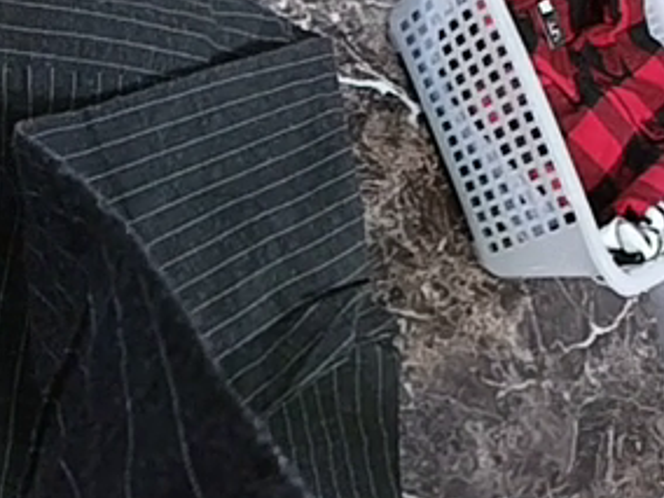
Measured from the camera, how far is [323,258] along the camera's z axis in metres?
0.417

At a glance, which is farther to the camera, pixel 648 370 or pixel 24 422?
pixel 648 370

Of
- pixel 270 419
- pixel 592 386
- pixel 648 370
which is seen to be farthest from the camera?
pixel 648 370

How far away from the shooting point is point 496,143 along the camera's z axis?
47.7 centimetres

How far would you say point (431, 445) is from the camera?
441 millimetres

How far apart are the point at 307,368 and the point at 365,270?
0.075m

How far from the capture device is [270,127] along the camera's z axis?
415mm

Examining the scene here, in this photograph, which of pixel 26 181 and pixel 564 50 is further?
pixel 564 50

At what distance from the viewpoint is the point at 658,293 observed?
0.769m

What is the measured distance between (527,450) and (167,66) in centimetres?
32.5

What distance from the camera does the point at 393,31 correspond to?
528 millimetres

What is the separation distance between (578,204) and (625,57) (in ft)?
0.902

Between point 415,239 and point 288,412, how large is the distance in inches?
6.19

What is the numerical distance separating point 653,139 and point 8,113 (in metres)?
0.469

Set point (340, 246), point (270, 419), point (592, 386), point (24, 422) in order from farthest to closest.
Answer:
point (592, 386) → point (340, 246) → point (270, 419) → point (24, 422)

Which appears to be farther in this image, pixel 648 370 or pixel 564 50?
pixel 648 370

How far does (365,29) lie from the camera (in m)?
0.523

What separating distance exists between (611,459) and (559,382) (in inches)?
3.30

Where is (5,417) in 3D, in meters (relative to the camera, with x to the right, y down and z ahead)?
(-0.118, 0.060, 0.270)

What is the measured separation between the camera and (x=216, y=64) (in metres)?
0.403

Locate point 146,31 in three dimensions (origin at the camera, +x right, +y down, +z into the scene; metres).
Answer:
(-0.088, -0.106, 0.371)

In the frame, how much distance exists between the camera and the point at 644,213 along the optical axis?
484mm

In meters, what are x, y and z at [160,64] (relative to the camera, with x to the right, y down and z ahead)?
(-0.083, -0.090, 0.378)
